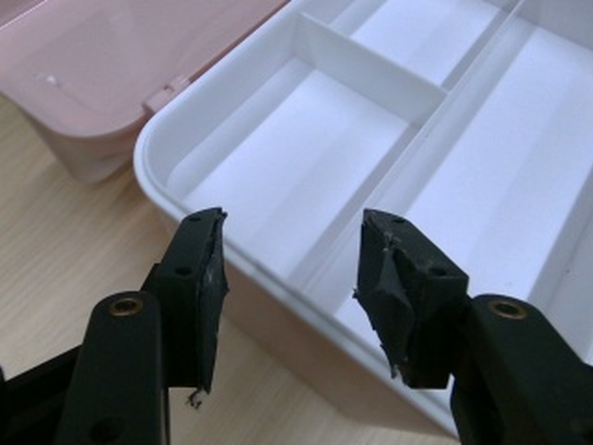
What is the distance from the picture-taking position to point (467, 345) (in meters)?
0.074

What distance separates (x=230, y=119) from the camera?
7.03 inches

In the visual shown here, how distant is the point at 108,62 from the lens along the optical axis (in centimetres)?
20.6

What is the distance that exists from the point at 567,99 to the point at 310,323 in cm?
18.4

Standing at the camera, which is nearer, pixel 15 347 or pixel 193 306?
pixel 193 306

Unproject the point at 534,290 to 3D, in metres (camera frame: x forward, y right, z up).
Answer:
(0.166, 0.093, -0.027)

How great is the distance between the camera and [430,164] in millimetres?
186

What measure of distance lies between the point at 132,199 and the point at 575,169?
0.252 meters

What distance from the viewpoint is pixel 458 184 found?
0.184m

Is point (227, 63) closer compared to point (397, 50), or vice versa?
point (227, 63)

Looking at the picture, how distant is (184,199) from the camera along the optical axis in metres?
0.160

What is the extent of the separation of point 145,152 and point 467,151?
14.2 centimetres

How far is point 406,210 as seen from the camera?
0.577ft

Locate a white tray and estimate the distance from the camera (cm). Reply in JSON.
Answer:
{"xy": [423, 139], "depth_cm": 18.7}

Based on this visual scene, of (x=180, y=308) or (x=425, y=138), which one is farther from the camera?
(x=425, y=138)

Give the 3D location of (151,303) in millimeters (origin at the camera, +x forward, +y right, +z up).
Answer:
(69, -26, -14)

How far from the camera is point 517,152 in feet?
0.637

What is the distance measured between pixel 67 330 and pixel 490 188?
0.240 metres
